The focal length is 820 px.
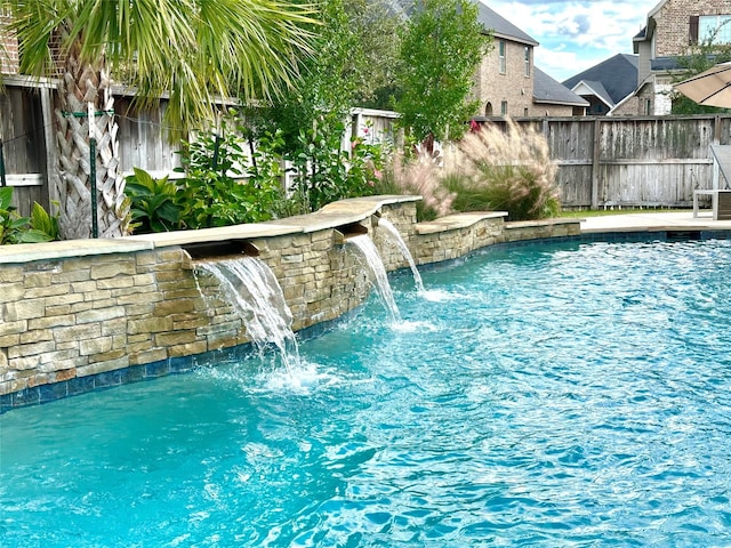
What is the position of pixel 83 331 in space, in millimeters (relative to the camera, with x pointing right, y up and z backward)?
(-1832, -375, -5344)

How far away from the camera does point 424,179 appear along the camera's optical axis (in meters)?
11.1

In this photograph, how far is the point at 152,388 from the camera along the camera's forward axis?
5582mm

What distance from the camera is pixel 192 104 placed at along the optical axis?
7867mm

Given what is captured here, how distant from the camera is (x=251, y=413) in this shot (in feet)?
16.7

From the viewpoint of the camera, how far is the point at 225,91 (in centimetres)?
878

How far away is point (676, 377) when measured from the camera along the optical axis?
227 inches

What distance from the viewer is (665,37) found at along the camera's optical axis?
2956cm

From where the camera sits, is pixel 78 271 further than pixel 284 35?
No

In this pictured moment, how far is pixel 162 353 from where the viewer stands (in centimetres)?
582

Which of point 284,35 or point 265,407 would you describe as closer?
point 265,407

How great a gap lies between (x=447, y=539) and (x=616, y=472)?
1116 millimetres

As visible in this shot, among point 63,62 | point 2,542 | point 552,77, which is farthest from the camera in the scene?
point 552,77

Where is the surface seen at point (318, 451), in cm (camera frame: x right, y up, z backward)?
(-26, -97, -448)

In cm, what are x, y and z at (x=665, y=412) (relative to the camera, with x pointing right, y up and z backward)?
(183, -85, -502)

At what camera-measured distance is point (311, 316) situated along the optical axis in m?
7.04

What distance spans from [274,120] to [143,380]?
4.83m

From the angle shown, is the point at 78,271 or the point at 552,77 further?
the point at 552,77

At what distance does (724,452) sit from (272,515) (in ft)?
7.98

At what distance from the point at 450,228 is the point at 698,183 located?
26.9ft

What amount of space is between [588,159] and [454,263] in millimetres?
7310

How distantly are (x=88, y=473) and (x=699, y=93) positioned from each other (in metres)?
11.3

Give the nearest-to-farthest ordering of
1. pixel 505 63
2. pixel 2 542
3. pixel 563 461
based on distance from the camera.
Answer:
pixel 2 542
pixel 563 461
pixel 505 63
